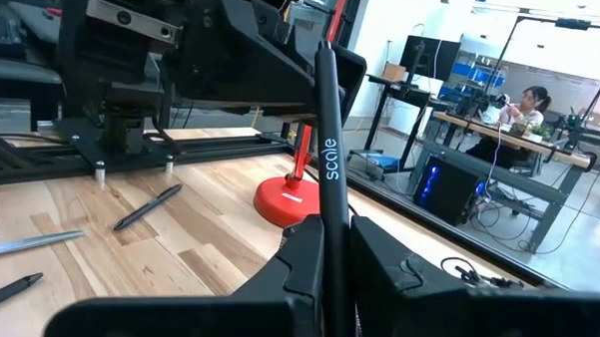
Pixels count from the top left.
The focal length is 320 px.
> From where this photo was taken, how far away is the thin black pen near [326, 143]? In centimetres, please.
Roughly 11.2 cm from the viewpoint.
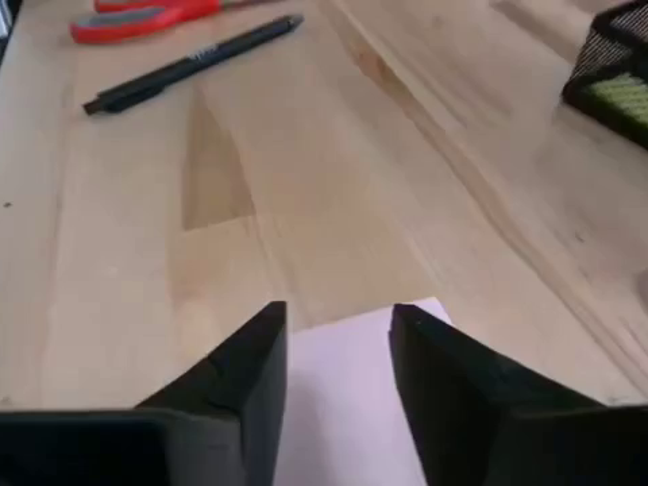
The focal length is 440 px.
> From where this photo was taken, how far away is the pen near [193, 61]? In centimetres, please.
Roughly 25.1 cm from the viewpoint.
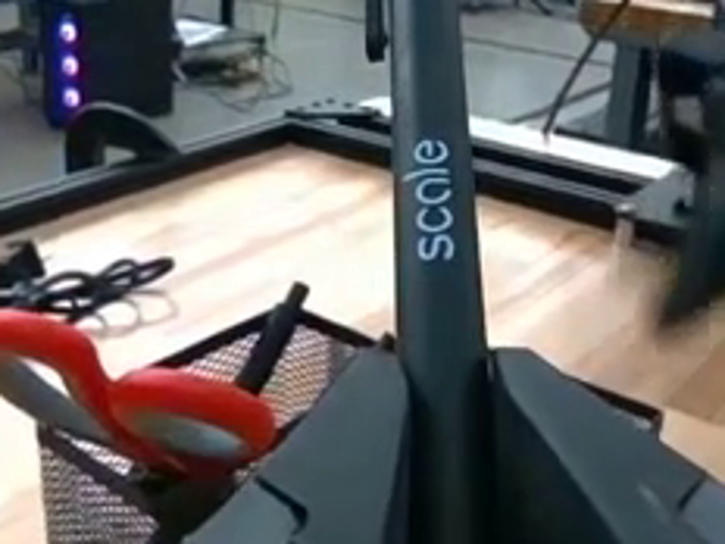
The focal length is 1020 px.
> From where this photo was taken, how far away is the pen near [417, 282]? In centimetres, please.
Roughly 10.9 cm from the viewpoint.
